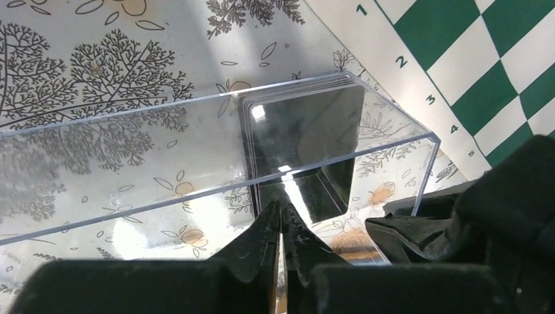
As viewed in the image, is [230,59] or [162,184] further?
[162,184]

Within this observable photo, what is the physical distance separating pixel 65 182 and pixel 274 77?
0.351 ft

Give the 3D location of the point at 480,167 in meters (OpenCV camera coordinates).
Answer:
(0.158, 0.008, 0.244)

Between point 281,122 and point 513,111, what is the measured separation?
0.177 m

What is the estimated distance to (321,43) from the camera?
0.146 meters

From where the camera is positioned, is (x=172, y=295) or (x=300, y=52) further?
(x=300, y=52)

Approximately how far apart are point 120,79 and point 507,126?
246mm

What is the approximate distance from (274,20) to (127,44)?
58 mm

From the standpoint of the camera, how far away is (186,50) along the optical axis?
13.0cm

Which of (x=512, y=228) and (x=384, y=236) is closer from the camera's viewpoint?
(x=512, y=228)

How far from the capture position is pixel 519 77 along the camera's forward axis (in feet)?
0.645

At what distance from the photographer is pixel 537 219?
0.147ft

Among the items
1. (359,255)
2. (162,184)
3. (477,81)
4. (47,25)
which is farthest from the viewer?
(359,255)

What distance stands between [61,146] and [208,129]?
0.203ft

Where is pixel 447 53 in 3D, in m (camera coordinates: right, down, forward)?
(0.091, -0.055, 0.169)

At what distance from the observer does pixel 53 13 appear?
110 millimetres

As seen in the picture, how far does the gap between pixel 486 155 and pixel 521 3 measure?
112 millimetres

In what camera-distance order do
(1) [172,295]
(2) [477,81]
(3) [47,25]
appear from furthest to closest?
(2) [477,81] > (3) [47,25] > (1) [172,295]

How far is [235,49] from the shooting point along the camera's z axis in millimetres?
136

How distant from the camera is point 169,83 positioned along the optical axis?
0.136m

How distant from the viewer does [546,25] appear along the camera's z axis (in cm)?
17.8

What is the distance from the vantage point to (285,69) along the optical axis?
14.8 centimetres

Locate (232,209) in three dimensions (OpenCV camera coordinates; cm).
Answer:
(-2.7, 3.1, 18.9)
